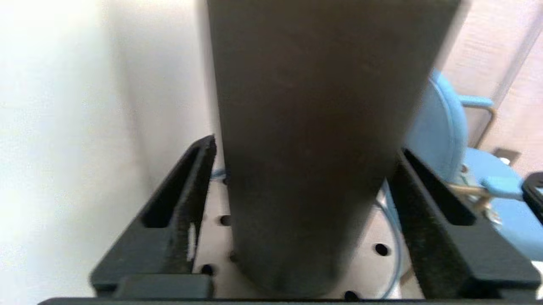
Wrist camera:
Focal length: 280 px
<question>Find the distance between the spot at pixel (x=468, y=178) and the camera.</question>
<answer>about 63 cm</answer>
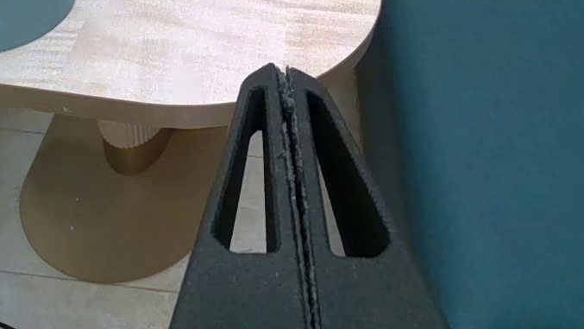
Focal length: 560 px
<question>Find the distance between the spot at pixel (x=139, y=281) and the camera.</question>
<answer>about 101 cm</answer>
